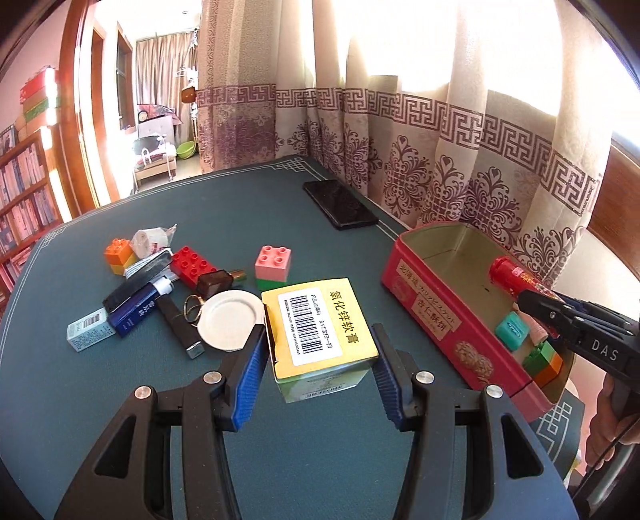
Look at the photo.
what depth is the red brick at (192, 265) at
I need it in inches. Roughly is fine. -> 10 in.
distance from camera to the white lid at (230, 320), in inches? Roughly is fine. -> 8 in or so.
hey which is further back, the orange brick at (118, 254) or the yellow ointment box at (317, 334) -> The orange brick lies farther out.
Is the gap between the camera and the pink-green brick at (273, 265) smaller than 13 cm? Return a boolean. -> False
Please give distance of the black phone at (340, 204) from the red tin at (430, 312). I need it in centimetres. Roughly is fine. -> They're about 26 cm apart.
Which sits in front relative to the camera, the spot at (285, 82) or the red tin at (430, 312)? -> The red tin at (430, 312) is nearer the lens.
